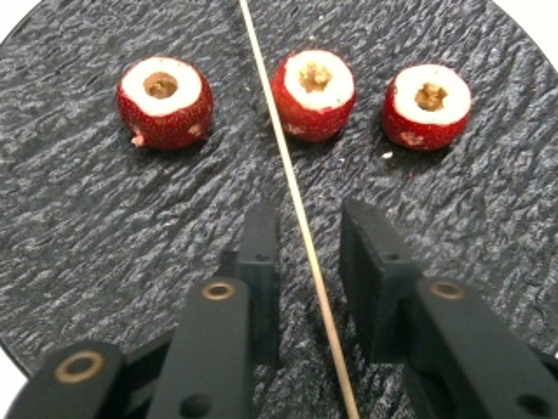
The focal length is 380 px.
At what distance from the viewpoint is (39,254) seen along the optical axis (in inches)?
4.19

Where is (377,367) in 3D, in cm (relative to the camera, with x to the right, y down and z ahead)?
(2.6, 4.2, 10.2)

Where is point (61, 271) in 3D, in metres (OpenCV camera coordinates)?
(-0.062, 0.018, 0.106)

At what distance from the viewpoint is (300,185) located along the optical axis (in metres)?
0.13

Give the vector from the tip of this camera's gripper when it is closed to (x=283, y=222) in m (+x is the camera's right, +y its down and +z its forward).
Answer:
(-0.006, -0.003, 0.012)

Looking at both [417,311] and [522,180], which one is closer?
[417,311]

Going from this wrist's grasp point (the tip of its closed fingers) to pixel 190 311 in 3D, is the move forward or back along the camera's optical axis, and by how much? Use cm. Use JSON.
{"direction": "back", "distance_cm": 5.0}

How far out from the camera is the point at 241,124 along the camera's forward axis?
0.462ft

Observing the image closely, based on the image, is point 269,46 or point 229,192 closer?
point 229,192

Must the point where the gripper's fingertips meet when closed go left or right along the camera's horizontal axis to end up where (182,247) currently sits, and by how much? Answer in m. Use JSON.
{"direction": "left", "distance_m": 0.038}

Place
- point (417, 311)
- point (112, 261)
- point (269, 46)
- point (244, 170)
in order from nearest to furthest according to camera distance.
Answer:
point (417, 311)
point (112, 261)
point (244, 170)
point (269, 46)

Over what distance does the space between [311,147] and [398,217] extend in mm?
40

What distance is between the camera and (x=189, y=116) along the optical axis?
0.12m

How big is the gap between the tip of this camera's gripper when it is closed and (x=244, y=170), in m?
0.04

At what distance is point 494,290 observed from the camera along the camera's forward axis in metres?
0.11

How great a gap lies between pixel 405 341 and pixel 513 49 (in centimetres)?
13.3

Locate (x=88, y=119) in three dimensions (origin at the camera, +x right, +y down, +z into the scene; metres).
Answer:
(-0.067, -0.032, 0.131)

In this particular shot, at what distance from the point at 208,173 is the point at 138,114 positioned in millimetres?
29

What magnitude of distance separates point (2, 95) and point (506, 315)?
0.17 m

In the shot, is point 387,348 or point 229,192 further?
point 229,192

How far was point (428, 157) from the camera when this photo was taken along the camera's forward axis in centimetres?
13.8

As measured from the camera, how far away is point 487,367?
5.2 centimetres

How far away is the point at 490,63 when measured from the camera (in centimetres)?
15.0

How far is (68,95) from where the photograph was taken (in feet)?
0.43

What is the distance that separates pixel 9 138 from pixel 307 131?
3.85 inches

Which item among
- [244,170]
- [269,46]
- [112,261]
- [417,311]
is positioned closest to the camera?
[417,311]
